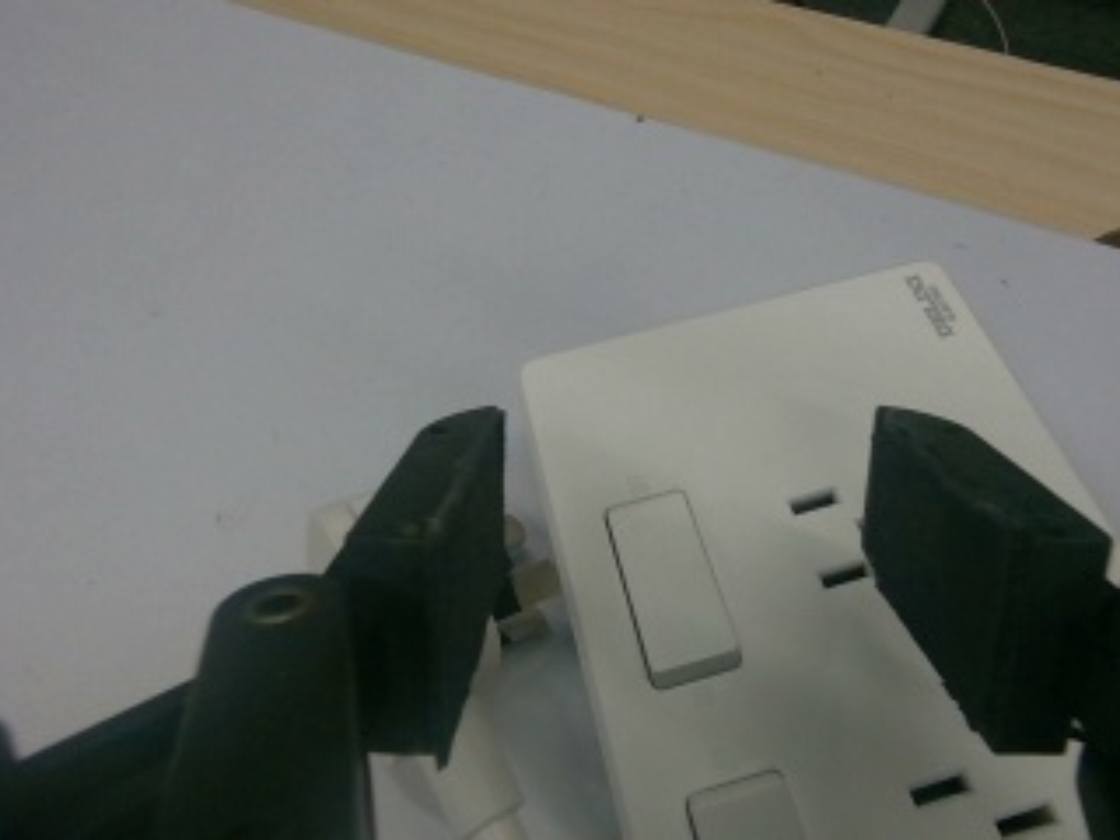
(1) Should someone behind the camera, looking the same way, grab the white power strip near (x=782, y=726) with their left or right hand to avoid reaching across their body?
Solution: right
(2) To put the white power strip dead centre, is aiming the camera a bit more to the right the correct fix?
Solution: yes
